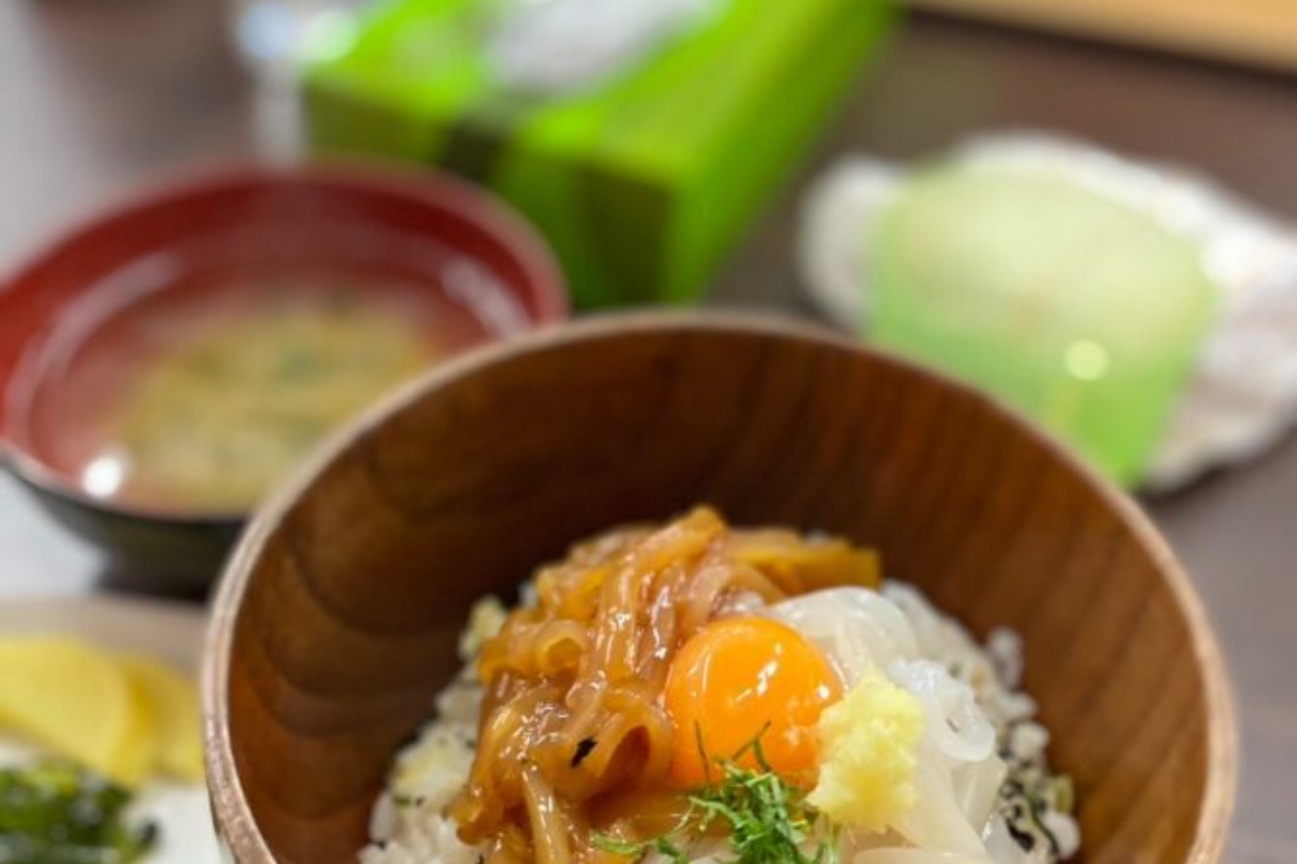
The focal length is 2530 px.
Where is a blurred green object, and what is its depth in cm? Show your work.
Pixel: (633, 118)
Edge pixels: (312, 134), (890, 8)
Apparent span = sqrt((890 - 312)^2 + (134 - 8)^2) = 592 px
Physical span: about 17.2 cm
Depth = focal length * physical span / apparent span = 2530 * 17.2 / 592 = 73.5 cm
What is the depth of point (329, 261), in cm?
69.0
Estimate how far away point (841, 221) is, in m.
0.734
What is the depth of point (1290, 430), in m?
0.688
